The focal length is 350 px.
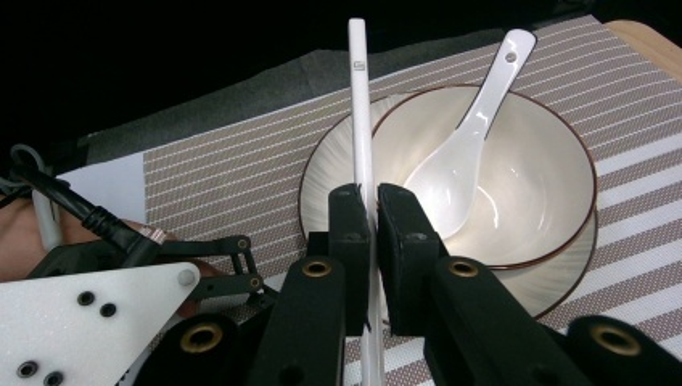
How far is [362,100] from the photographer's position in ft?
0.402

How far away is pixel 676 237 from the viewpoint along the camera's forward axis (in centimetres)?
21.9

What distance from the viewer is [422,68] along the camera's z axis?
330 millimetres

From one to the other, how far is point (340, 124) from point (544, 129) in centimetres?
13.3

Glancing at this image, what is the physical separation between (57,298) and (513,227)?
22.0cm

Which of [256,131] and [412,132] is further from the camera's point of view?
[256,131]

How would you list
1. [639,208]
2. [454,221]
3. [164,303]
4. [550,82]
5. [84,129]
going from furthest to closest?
[84,129], [550,82], [639,208], [454,221], [164,303]

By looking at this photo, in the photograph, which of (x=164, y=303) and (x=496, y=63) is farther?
(x=496, y=63)

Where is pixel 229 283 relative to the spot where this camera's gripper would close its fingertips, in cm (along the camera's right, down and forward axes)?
(-6.6, 4.1, 6.9)

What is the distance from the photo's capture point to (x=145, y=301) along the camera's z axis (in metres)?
0.113

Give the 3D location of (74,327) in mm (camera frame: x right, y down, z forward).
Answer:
(-79, 40, 103)

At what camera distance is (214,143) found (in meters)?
0.311

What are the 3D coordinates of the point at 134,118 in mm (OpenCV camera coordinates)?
(-741, -270, 1255)

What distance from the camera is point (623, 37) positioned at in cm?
34.4

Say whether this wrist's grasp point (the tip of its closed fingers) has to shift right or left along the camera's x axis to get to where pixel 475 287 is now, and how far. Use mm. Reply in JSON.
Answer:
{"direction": "right", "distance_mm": 16}

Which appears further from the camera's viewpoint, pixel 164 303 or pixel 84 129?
pixel 84 129

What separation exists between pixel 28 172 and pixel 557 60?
382 millimetres

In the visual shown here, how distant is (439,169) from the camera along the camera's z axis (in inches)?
8.56

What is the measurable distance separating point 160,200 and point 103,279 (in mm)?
192

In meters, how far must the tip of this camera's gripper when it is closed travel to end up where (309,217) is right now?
0.121

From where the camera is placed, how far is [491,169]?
0.718 feet

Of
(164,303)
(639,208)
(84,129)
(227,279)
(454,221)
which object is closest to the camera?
(164,303)

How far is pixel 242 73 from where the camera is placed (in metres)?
1.194

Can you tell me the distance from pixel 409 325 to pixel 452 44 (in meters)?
1.373

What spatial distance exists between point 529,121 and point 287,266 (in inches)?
6.96

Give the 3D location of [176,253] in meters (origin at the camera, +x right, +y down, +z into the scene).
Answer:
(-0.078, 0.029, 0.166)

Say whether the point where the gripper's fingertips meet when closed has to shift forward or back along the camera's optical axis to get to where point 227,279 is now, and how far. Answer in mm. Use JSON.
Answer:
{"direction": "forward", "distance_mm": 70}
